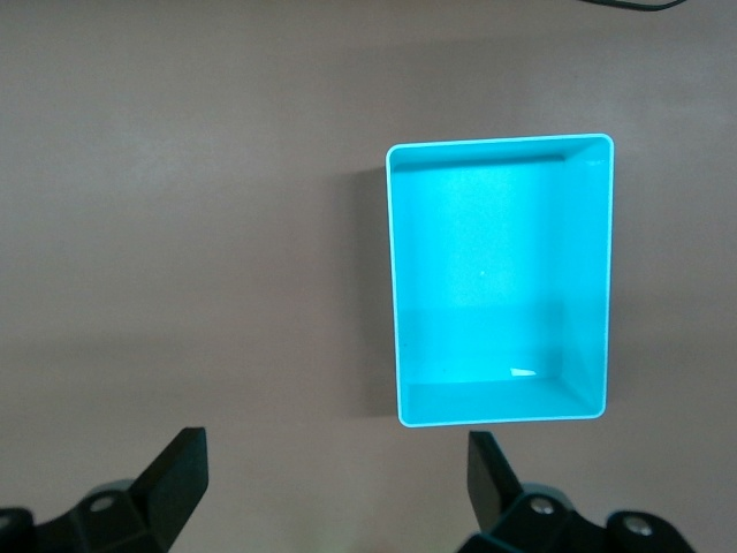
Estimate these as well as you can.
Question: Would pixel (92, 521) be farther from the viewpoint than pixel (600, 53)? (yes/no)
Answer: No.

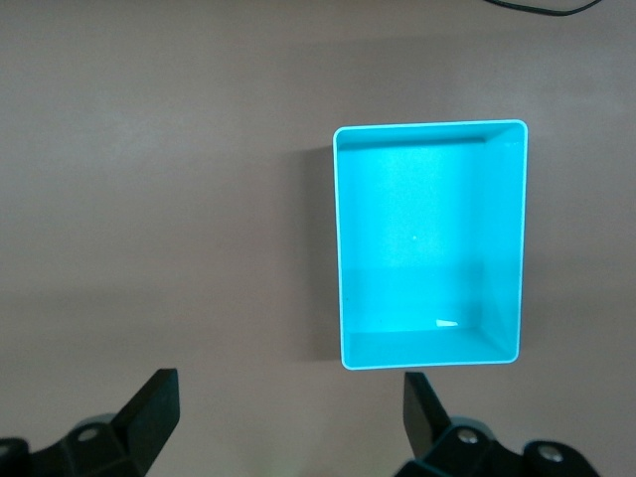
Question: Would pixel (618, 446) be farther from the viewpoint than pixel (501, 235)? (yes/no)
Answer: Yes.

